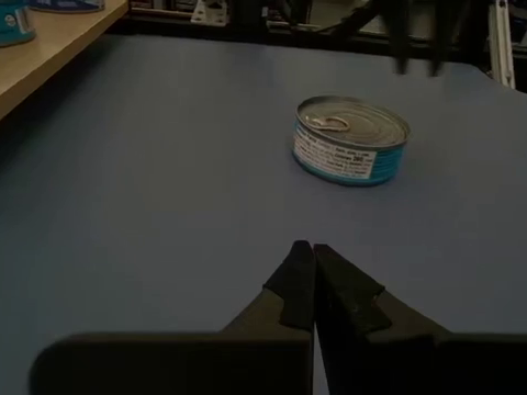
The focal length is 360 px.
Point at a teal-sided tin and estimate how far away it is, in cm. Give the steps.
Location: (352, 135)
Edges: (296, 124), (400, 159)
Span in the image = sqrt((400 - 296)**2 + (159 - 124)**2) = 110 px
True span ~ 7.8 cm
Depth = focal length * true span / span in the image = 360 * 7.8 / 110 = 25.5 cm
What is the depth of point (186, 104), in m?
0.33
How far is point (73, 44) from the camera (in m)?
0.30
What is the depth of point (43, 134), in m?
0.26
